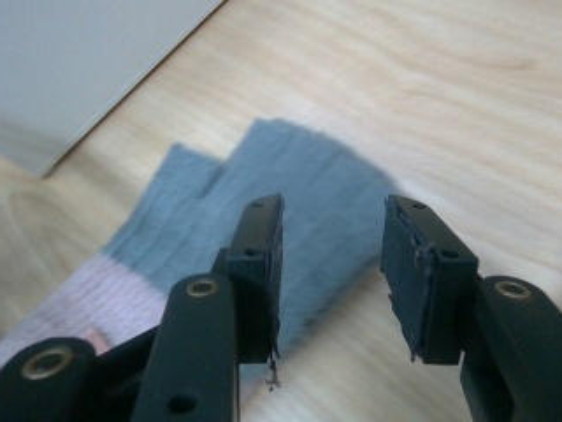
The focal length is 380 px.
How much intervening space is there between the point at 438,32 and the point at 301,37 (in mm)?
82

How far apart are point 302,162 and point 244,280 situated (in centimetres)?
10.8

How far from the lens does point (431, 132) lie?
0.624 feet

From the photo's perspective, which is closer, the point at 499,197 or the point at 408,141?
the point at 499,197

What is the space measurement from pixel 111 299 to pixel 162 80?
0.498 feet

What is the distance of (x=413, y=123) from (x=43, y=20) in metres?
0.192

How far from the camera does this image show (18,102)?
0.203 m

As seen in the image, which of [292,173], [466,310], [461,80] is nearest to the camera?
[466,310]

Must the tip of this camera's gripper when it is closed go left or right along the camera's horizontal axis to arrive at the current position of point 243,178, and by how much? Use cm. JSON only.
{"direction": "left", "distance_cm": 3.0}

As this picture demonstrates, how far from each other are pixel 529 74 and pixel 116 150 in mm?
233

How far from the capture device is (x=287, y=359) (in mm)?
160

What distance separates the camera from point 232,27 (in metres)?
0.256

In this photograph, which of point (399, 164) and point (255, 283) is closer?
point (255, 283)

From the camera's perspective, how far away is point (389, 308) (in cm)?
15.9

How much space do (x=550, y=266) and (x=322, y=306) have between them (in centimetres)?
9.6

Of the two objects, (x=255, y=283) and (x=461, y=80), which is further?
(x=461, y=80)

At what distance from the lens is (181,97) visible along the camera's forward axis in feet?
0.781

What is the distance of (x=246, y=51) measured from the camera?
243 millimetres

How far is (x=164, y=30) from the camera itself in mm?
243

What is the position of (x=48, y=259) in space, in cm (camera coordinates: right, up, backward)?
(-12.4, -2.6, -20.8)

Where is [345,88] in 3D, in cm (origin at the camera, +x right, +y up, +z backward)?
(3.6, 6.9, -21.4)

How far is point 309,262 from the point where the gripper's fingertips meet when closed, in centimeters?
4.6

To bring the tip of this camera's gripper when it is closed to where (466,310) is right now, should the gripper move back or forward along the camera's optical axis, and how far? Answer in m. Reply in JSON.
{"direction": "back", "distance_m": 0.044}

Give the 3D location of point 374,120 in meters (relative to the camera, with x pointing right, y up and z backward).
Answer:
(0.050, 0.048, -0.201)

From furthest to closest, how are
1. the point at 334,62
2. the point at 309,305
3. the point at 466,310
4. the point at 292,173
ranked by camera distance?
the point at 334,62
the point at 292,173
the point at 309,305
the point at 466,310

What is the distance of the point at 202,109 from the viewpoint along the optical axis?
0.230 meters

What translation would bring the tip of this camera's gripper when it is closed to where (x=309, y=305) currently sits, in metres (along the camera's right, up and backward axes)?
(-0.002, -0.031, -0.039)
